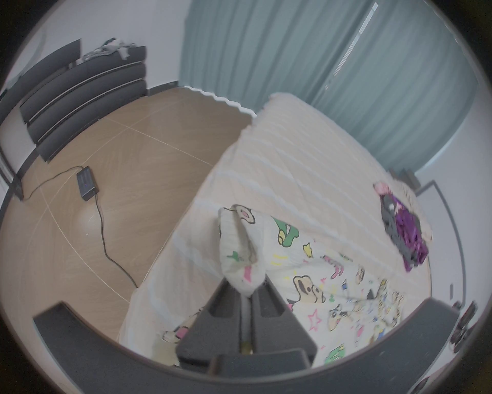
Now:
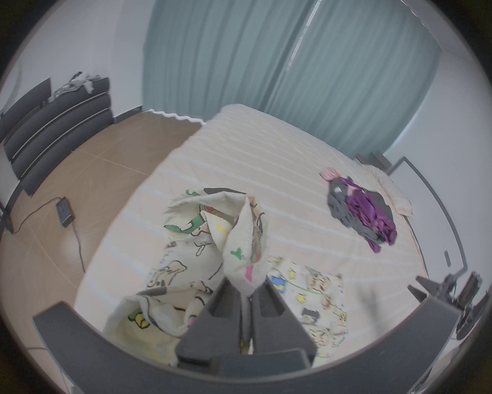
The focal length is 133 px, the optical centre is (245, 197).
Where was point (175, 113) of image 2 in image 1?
[213, 93]
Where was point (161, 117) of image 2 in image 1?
[198, 95]
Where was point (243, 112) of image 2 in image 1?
[297, 104]
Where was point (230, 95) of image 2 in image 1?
[276, 82]
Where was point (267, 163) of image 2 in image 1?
[338, 167]
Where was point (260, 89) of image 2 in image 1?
[309, 82]
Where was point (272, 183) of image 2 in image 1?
[347, 192]
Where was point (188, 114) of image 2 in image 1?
[227, 96]
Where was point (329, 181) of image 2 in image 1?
[381, 196]
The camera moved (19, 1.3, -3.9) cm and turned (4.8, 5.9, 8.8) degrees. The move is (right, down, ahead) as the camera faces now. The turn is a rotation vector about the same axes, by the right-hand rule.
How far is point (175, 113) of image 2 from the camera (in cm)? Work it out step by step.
Same point in image 1: (213, 93)
Lens distortion: too large to triangulate
Depth ~ 141.6 cm
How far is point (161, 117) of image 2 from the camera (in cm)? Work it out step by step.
Same point in image 1: (198, 95)
Lens distortion: too large to triangulate
Depth ~ 135.4 cm
